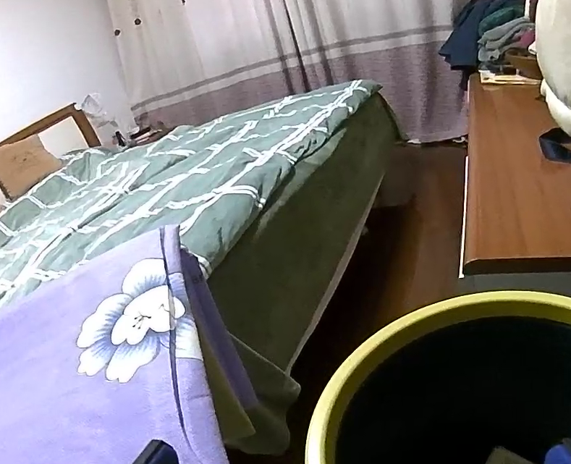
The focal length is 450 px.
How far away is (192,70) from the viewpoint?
3.23 metres

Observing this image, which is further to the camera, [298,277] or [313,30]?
[313,30]

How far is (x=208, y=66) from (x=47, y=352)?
10.356 ft

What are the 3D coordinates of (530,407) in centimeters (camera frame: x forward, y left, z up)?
(30.3, -20.0, -13.9)

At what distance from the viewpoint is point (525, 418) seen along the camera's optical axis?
0.31 meters

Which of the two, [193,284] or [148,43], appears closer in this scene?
[193,284]

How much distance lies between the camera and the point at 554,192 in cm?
67.1

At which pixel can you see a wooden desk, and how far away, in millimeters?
(518,188), 719 millimeters

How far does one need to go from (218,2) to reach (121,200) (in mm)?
2093

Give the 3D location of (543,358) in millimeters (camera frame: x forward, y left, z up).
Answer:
(284, -193, -90)

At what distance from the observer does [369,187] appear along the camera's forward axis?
1.70 metres

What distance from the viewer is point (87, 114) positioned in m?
3.09

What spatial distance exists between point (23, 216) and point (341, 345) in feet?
5.88

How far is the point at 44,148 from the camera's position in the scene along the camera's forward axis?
2.56 metres

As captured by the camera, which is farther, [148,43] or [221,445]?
[148,43]

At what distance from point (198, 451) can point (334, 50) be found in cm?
296.5

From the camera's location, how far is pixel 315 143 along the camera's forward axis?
1418 millimetres

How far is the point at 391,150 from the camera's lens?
80.88 inches

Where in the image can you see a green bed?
(192, 188)
